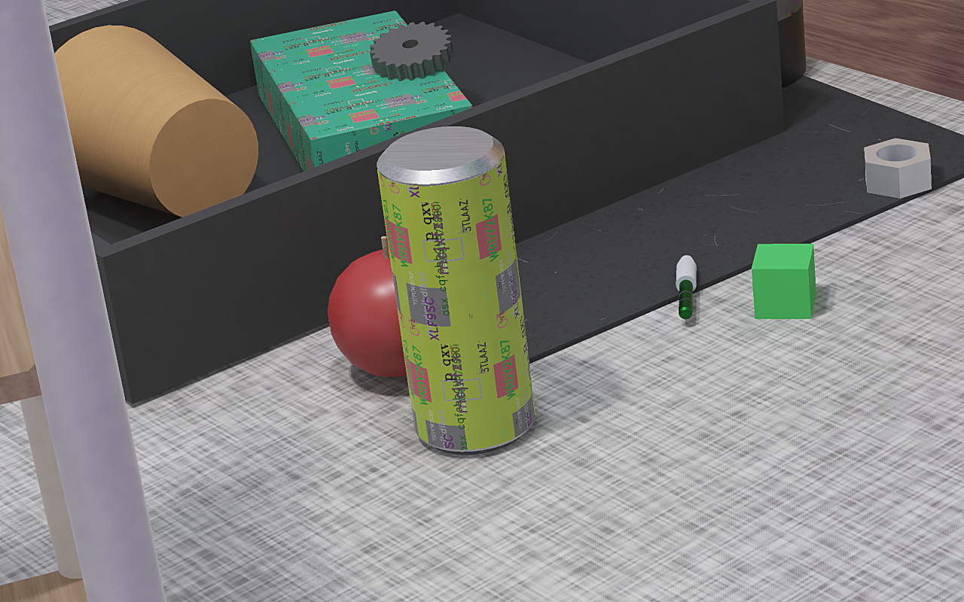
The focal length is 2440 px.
### Distance of pixel 850,588 from camera < 6 feet?
Yes

### Distance of the cube at 784,281 from camera < 1.9 feet?
No

### Distance of the cup at 151,124 from camera < 6 feet?
Yes

### Distance of the plug at 686,285 from camera < 6 feet?
Yes

### Distance of pixel 184,203 from camera < 2 feet?
No

### Distance of the can at 457,288 from camera < 2.4 feet?
No

